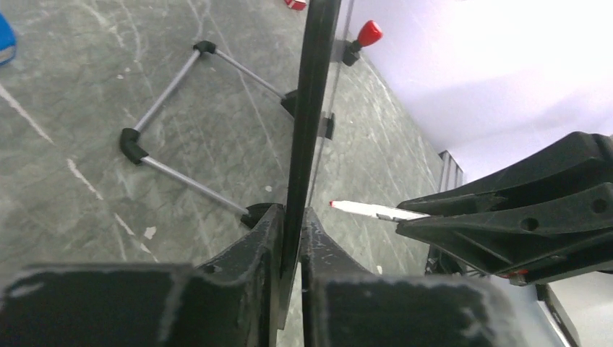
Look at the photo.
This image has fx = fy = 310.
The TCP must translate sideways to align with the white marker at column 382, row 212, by 0.061 m to the right.
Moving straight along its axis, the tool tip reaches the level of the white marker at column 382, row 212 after 0.041 m.
